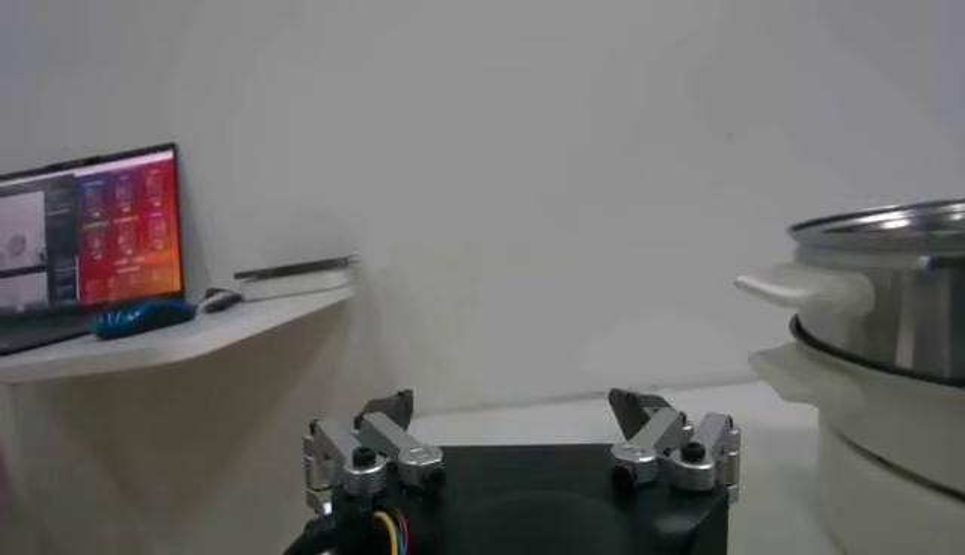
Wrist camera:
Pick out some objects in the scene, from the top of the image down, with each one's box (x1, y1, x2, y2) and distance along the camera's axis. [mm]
- laptop: [0, 145, 184, 354]; 782 mm
- white book: [238, 270, 351, 300]; 657 mm
- blue computer mouse: [93, 299, 196, 339]; 500 mm

